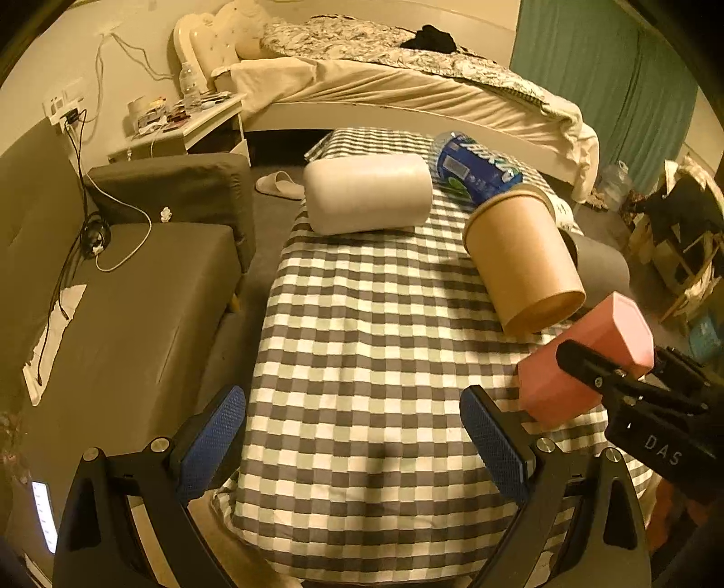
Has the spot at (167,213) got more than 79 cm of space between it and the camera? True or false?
false
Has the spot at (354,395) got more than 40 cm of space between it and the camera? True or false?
false
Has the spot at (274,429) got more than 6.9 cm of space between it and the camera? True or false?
true
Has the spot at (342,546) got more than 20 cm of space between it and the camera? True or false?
false
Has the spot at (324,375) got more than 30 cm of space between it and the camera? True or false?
false
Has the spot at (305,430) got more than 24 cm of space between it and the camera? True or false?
false
